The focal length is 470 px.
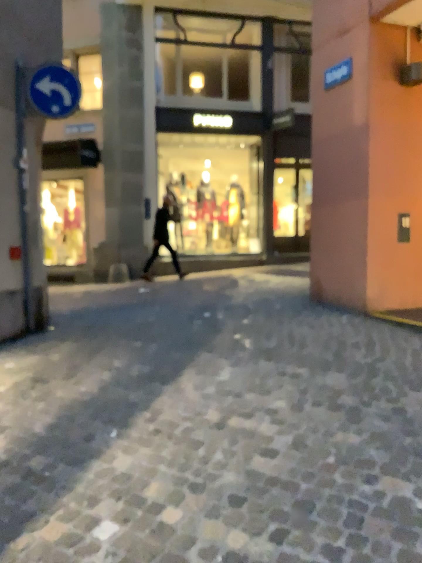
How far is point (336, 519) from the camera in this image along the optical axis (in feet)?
6.00

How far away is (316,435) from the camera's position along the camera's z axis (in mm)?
2455

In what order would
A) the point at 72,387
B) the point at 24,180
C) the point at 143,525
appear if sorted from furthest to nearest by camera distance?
the point at 24,180
the point at 72,387
the point at 143,525

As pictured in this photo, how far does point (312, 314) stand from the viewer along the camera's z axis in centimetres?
479

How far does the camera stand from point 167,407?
292 cm

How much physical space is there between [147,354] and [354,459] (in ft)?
6.94

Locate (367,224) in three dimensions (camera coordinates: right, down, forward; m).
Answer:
(1.58, -0.51, 4.77)

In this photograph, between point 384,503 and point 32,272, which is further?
point 32,272

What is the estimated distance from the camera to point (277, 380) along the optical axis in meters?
3.22

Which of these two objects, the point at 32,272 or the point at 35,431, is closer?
the point at 35,431

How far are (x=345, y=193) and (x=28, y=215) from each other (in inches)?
128

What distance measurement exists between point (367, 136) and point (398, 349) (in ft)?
7.19

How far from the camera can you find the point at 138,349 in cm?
407

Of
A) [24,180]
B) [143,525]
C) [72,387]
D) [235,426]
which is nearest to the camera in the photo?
[143,525]

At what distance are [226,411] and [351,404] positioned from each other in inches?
29.1

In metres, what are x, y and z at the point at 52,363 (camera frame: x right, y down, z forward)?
(-1.29, 0.72, 3.88)

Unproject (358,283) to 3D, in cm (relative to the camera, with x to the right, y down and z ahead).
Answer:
(152, 9, 484)

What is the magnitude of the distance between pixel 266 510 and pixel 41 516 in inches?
36.5

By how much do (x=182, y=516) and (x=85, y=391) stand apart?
5.08ft

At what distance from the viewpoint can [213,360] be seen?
3.68m

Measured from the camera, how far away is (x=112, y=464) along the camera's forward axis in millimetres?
2322

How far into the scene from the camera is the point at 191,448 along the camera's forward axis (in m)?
2.41

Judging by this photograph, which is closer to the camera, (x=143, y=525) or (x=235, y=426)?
(x=143, y=525)
